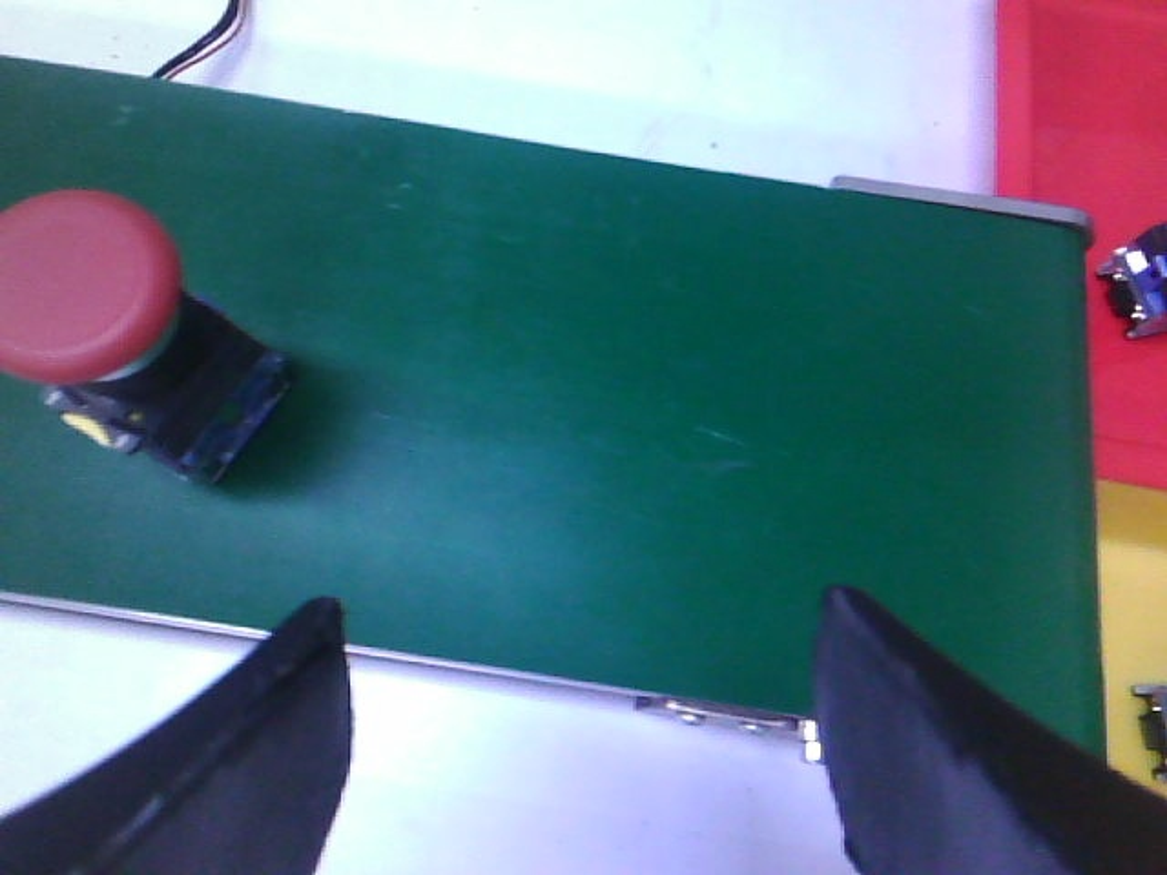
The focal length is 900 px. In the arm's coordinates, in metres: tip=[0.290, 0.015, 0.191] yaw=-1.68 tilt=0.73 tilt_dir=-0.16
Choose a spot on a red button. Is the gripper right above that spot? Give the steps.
Red button: pixel (92, 272)
Going straight down, the gripper lands at: (578, 726)
Offset right in the image ≈ -0.090 m
Offset up in the image ≈ 0.074 m
Image right, in the arm's axes = (cos(yaw), sin(yaw)) = (cos(-1.68), sin(-1.68)) = (-0.109, -0.994)
Image up, in the arm's axes = (-sin(yaw), cos(yaw)) = (0.994, -0.109)
Move = offset right * image right + offset up * image up = -0.090 * (-0.109, -0.994) + 0.074 * (0.994, -0.109) = (0.083, 0.081) m
New position = tip + move = (0.290, 0.015) + (0.083, 0.081) = (0.373, 0.096) m
Length of the move = sqrt(0.083^2 + 0.081^2) = 0.116 m
Lined up (within 0.02 m)? 0.116 >= 0.02, so no
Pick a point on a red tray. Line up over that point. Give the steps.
Red tray: pixel (1080, 62)
Going straight down, the gripper lands at: (578, 726)
Offset right in the image ≈ 0.209 m
Offset up in the image ≈ 0.250 m
Image right, in the arm's axes = (cos(yaw), sin(yaw)) = (cos(-1.68), sin(-1.68)) = (-0.109, -0.994)
Image up, in the arm's axes = (-sin(yaw), cos(yaw)) = (0.994, -0.109)
Move = offset right * image right + offset up * image up = 0.209 * (-0.109, -0.994) + 0.250 * (0.994, -0.109) = (0.226, -0.235) m
New position = tip + move = (0.290, 0.015) + (0.226, -0.235) = (0.516, -0.220) m
Length of the move = sqrt(0.226^2 + (-0.235)^2) = 0.326 m
Lined up before moving (within 0.02 m)? 0.326 >= 0.02, so no
